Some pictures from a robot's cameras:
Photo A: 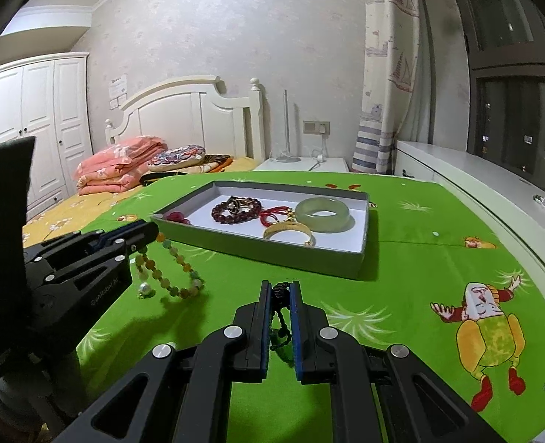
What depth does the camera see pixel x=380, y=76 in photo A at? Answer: 89.1 centimetres or so.
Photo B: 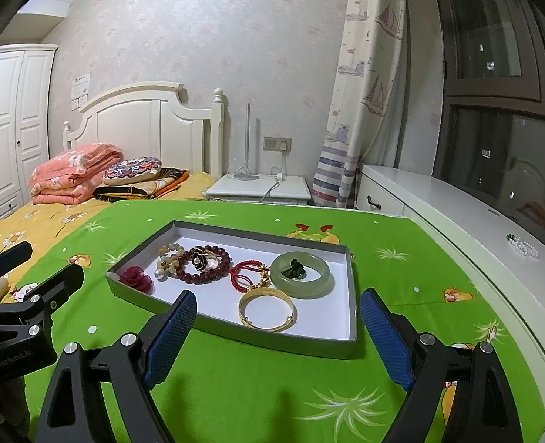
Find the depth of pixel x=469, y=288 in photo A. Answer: Pixel x=469, y=288 in photo A sits about 16.9 centimetres away.
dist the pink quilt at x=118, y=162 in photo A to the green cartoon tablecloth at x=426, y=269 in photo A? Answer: Somewhere around 161.9 centimetres.
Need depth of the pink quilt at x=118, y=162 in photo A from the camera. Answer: Roughly 121.9 centimetres from the viewpoint.
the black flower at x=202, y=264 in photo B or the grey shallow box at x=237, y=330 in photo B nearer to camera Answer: It's the grey shallow box.
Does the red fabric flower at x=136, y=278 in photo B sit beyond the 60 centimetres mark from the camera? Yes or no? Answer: no
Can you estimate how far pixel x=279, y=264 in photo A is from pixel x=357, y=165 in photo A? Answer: Close to 105.7 centimetres.
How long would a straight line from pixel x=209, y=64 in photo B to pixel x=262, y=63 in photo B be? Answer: Looks like 34.2 centimetres.
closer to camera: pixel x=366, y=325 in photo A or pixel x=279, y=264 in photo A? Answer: I'd say pixel x=366, y=325 in photo A.
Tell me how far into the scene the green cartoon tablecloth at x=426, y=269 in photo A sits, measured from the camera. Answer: The green cartoon tablecloth at x=426, y=269 in photo A sits about 21.1 centimetres away.
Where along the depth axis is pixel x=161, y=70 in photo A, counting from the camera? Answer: It's about 138.1 centimetres away.
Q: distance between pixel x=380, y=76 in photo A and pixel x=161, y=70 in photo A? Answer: About 158.8 centimetres.
